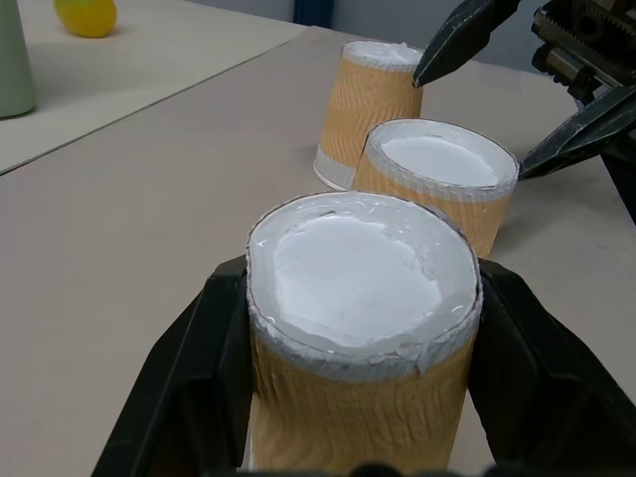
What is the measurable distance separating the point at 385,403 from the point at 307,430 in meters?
0.02

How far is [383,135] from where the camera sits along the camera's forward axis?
0.15 meters

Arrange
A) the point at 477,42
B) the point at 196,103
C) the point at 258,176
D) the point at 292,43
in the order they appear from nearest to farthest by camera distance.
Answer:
the point at 477,42 < the point at 258,176 < the point at 196,103 < the point at 292,43

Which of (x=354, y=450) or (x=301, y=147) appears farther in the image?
(x=301, y=147)

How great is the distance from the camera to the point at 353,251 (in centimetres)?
8.4

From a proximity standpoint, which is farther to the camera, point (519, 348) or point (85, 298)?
point (85, 298)

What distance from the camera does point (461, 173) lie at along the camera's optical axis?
14.0 cm

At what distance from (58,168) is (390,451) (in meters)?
0.26

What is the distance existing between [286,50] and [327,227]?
503 millimetres

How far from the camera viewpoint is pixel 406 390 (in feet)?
0.22

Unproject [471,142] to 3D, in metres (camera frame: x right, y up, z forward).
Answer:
(0.060, 0.038, 0.152)

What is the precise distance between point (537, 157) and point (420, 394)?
0.420ft

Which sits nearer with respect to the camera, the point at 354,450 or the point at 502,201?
the point at 354,450

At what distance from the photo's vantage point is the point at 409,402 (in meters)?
0.07

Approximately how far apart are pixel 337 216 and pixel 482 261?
3.4 cm

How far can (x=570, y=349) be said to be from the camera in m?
0.06

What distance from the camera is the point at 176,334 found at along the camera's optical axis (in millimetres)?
68

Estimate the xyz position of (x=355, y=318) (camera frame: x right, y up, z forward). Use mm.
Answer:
(7, -14, 70)

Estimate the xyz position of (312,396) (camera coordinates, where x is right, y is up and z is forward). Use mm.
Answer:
(-1, -27, 67)

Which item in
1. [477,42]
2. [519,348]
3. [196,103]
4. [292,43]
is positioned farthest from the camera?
[292,43]

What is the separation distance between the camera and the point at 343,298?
7.4 cm

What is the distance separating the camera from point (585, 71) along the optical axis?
18.1 cm

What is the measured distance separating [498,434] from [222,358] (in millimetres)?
51
